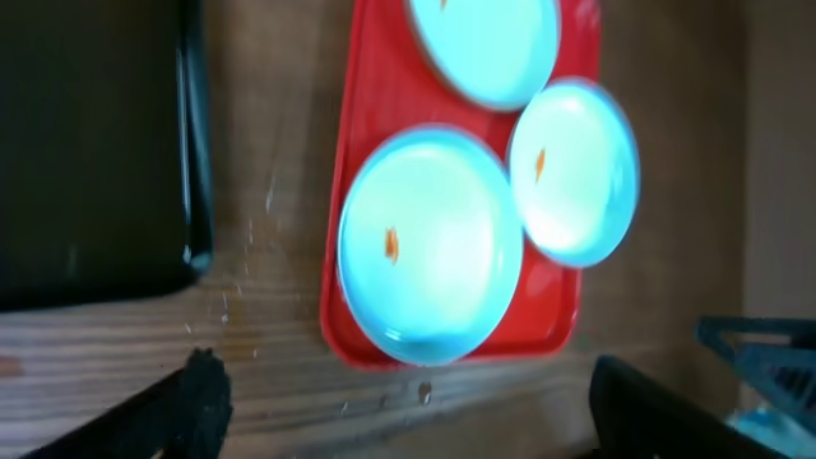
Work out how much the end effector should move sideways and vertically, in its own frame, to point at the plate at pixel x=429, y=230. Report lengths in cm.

In the gripper's own frame, pointing the fingers straight at the plate at pixel x=429, y=230 calls for a shift of 1.7 centimeters to the right and 7.8 centimeters down.

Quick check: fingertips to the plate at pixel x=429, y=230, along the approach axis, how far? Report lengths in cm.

Projected onto the approach axis, the distance from the fingertips to the plate at pixel x=429, y=230 comes to 23.7 centimeters.

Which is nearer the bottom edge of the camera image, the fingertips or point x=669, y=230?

The fingertips are closer to the bottom edge than point x=669, y=230.

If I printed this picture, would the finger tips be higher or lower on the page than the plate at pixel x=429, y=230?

In the picture, the finger tips appear lower than the plate at pixel x=429, y=230.

